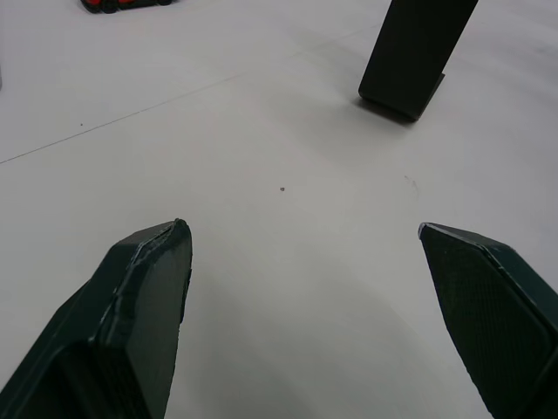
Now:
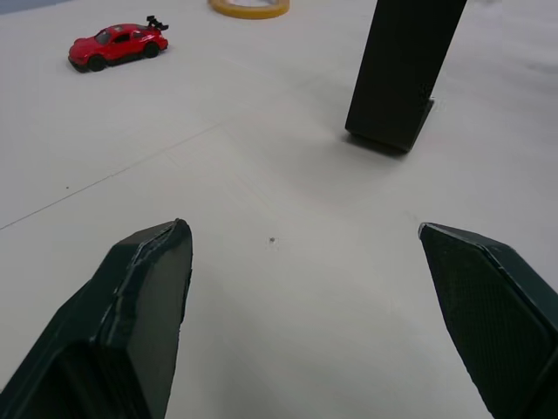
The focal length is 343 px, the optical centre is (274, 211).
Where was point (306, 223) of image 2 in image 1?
[314, 177]
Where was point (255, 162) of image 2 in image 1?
[266, 117]
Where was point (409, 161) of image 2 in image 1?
[417, 129]
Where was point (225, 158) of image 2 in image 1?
[237, 110]
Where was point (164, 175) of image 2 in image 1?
[176, 121]
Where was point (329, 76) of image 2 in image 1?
[343, 41]
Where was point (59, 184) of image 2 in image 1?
[72, 121]
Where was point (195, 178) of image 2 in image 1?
[208, 126]
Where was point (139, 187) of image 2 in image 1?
[151, 130]
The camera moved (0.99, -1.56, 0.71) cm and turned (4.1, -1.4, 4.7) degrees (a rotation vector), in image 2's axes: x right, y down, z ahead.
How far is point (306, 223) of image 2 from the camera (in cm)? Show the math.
Same point in image 1: (314, 177)
Lens distortion: small
Corrected for the turn = (314, 177) rotated by (-4.1, 1.4, -4.7) degrees = (320, 198)
Shift in y = 198 - 223 = -25 px
Pixels from centre = 198 - 211 = -13 px
Depth = (focal length * move down - pixels from centre * move ahead) / shift = (343 * (-1.56) - (-13) * 0.71) / (-25) = (-535.08 - (-9.23)) / (-25) = -525.85 / (-25) = 21.0 cm
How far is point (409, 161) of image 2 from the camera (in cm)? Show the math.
Same point in image 1: (417, 129)
Lens distortion: small
Corrected for the turn = (417, 129) rotated by (-4.1, 1.4, -4.7) degrees = (418, 142)
Shift in y = 142 - 161 = -19 px
Pixels from centre = 142 - 211 = -69 px
Depth = (focal length * move down - pixels from centre * move ahead) / shift = (343 * (-1.56) - (-69) * 0.71) / (-19) = (-535.08 - (-48.99)) / (-19) = -486.09 / (-19) = 25.6 cm
